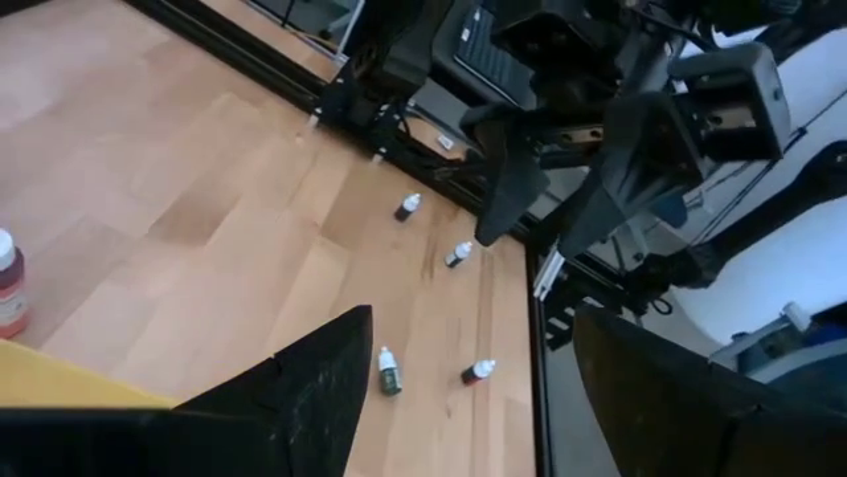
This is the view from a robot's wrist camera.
How far must the end effector move forward until its tips are level with the small bottle cap @ [7, 244]? ~13.5 cm
Where does the small bottle cap @ [7, 244] sit laterally compared with the fingertips? 25.5 cm left
